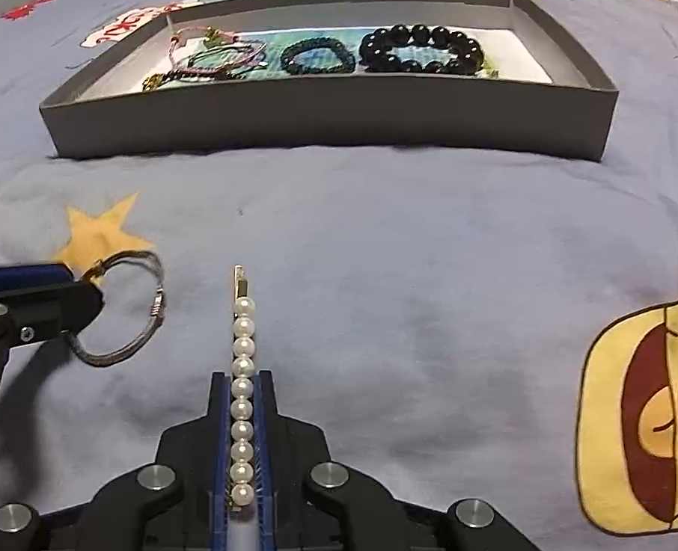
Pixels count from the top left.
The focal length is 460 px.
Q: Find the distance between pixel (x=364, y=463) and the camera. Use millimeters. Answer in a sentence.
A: Seen from the camera, pixel (x=364, y=463) lies at a depth of 115 millimeters.
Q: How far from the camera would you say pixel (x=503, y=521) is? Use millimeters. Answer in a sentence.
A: Pixel (x=503, y=521) lies at roughly 68 millimeters from the camera.
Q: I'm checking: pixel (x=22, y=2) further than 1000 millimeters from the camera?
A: No
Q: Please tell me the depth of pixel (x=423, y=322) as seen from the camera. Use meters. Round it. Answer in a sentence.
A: In this image, the depth of pixel (x=423, y=322) is roughly 0.13 meters.
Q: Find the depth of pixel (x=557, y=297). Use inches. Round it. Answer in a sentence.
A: The range from the camera to pixel (x=557, y=297) is 5 inches.
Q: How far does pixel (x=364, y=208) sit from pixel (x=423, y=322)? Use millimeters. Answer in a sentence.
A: The distance from pixel (x=423, y=322) to pixel (x=364, y=208) is 51 millimeters.
